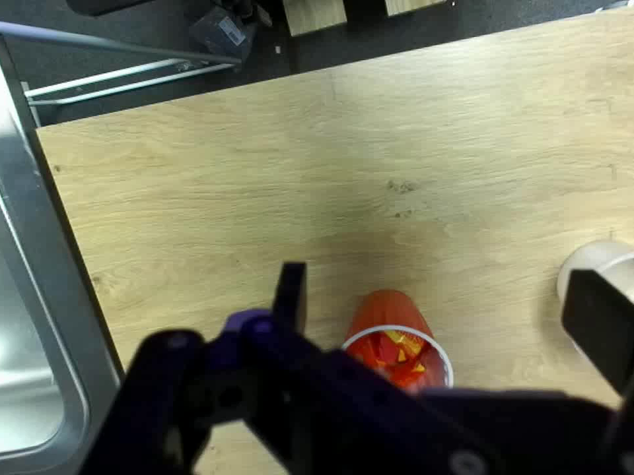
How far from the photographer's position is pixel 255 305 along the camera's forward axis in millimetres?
517

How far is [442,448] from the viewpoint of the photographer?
71mm

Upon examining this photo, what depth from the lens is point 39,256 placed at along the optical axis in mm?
533

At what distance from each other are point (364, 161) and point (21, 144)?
13.59 inches

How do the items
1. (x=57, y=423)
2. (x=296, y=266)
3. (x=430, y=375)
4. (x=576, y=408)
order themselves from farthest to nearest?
1. (x=57, y=423)
2. (x=430, y=375)
3. (x=296, y=266)
4. (x=576, y=408)

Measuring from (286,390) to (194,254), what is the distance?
42.5 centimetres

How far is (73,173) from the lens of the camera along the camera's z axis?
49.3cm

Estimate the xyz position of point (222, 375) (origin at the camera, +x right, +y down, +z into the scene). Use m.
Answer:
(-0.022, 0.032, 0.113)

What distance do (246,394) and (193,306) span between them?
424 millimetres

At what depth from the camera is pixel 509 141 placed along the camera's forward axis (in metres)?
0.440

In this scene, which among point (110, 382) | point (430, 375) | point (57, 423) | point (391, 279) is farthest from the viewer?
point (57, 423)

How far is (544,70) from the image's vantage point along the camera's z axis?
41.9cm

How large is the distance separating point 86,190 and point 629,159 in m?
0.523

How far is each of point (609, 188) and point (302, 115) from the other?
29.5 cm

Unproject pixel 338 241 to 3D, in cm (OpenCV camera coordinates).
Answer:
(2.2, 0.4, 48.6)

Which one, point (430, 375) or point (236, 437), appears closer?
point (430, 375)

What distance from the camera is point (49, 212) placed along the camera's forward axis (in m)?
0.517

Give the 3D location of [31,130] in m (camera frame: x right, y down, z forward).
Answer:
(-0.288, -0.108, 0.501)

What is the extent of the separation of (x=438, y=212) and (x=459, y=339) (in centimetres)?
14.1

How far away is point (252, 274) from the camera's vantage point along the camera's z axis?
0.506 metres

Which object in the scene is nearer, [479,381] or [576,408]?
[576,408]

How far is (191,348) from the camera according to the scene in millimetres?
107

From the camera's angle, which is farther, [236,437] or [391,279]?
[236,437]
